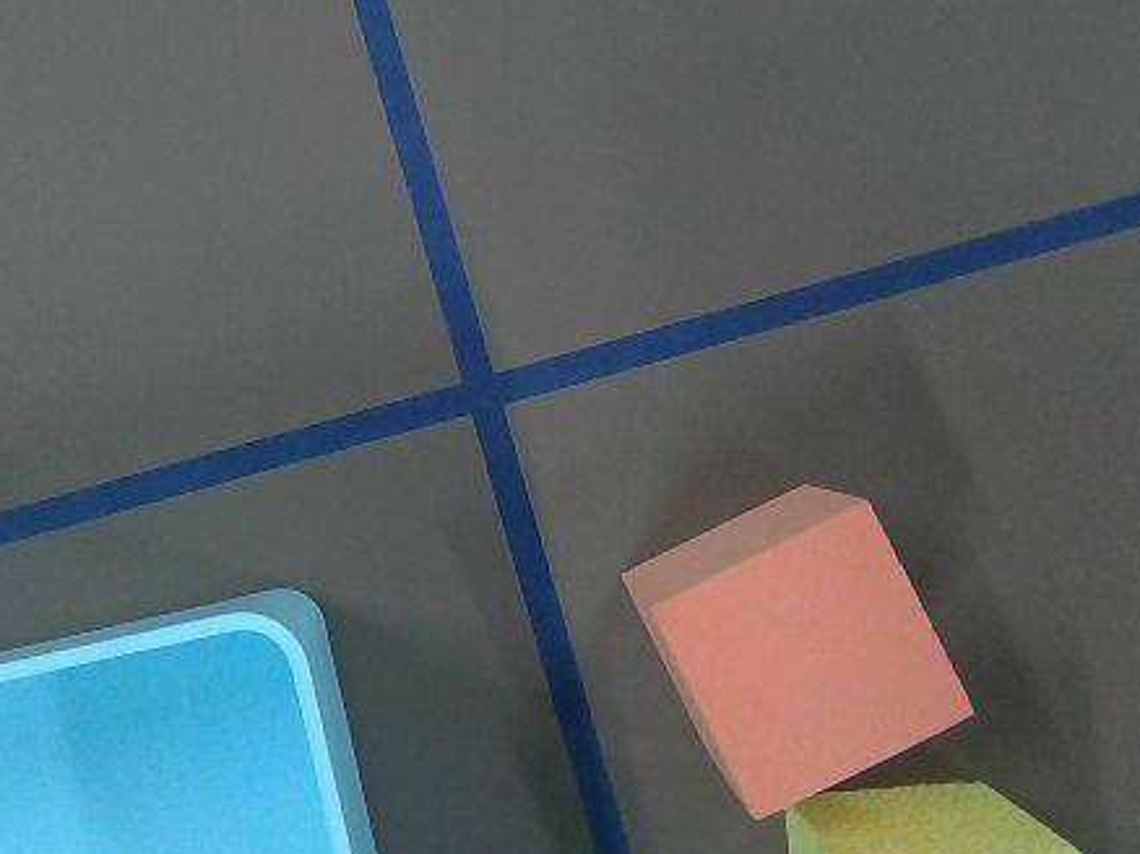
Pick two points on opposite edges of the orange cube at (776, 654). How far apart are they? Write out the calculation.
Physical size: about 6.6 cm
Opposite edges: (682, 702), (912, 587)
Size in the image = sqrt((912 - 682)^2 + (702 - 587)^2) = 257 px
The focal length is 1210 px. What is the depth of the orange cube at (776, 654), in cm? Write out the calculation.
Distance from the camera = focal length * physical size / size in the image = 1210 * 6.6 / 257 = 31.1 cm
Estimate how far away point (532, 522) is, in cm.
37.2
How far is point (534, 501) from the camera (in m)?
0.372
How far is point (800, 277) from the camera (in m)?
0.371
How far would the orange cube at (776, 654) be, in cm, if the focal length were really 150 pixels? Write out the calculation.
Distance from the camera = focal length * physical size / size in the image = 150 * 6.6 / 257 = 3.9 cm
